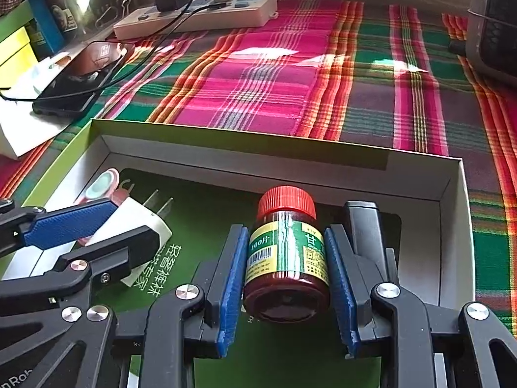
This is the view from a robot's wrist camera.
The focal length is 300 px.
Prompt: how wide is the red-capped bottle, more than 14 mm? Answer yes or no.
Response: yes

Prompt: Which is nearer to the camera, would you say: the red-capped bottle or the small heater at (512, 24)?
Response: The red-capped bottle sits closer.

